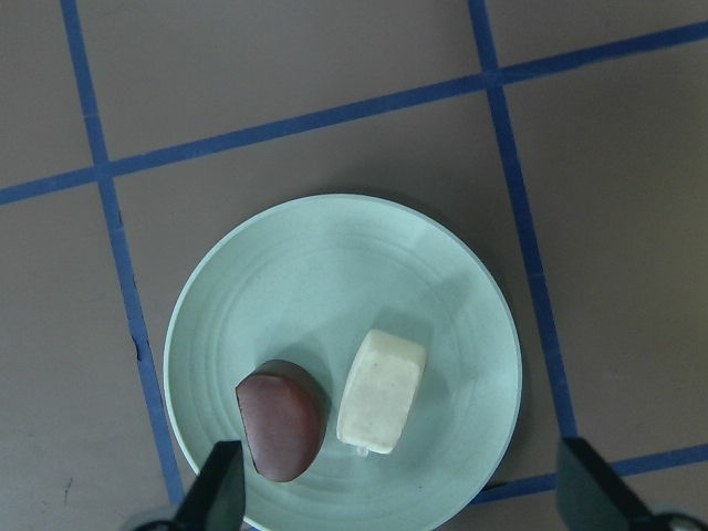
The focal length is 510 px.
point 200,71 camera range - 27.8 cm.
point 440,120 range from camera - 27.1 cm.
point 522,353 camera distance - 27.6 cm.
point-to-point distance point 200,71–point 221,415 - 18.9 cm.
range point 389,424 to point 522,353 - 8.7 cm.
